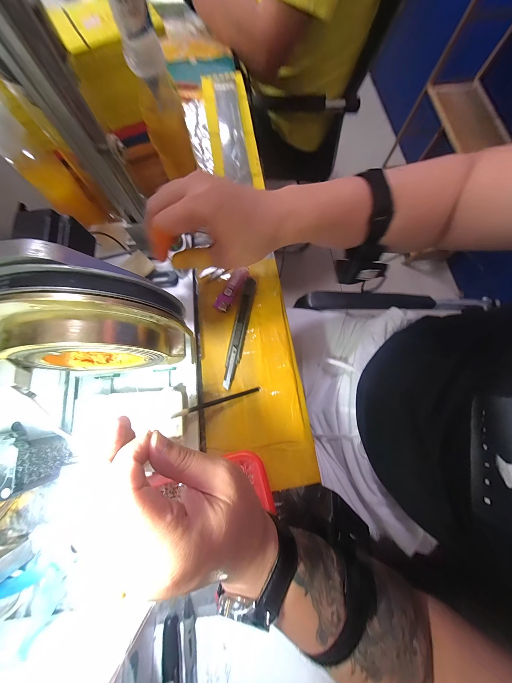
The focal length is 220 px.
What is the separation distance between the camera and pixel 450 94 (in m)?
0.959

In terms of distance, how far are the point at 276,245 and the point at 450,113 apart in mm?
1390

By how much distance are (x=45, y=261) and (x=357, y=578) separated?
1.091 feet

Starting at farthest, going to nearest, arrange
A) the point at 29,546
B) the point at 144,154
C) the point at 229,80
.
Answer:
the point at 229,80, the point at 144,154, the point at 29,546

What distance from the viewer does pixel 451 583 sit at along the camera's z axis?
0.345 meters

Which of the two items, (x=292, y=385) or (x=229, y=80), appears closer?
(x=292, y=385)

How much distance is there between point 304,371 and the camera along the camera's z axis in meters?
0.465

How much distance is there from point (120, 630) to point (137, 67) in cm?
56.8

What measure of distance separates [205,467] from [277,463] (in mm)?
145

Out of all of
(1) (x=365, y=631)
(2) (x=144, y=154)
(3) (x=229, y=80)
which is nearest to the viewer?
(1) (x=365, y=631)

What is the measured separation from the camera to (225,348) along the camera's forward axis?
0.307 meters

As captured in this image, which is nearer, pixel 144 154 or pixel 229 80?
pixel 144 154

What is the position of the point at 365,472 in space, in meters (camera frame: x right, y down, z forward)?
(0.181, 0.216, 0.370)

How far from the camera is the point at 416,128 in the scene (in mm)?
1123

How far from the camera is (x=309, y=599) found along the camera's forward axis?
0.172m

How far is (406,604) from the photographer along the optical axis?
211 millimetres

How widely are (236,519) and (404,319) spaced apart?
0.446 m

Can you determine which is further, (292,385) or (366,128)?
(366,128)

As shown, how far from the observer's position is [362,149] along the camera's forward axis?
142.2 cm

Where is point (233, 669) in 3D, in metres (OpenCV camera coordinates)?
(-0.024, 0.346, 0.236)

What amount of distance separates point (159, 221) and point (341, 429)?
1.302ft

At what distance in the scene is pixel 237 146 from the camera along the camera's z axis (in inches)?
15.13

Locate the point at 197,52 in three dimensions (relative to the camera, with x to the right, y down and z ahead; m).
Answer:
(-0.128, -0.631, 0.488)
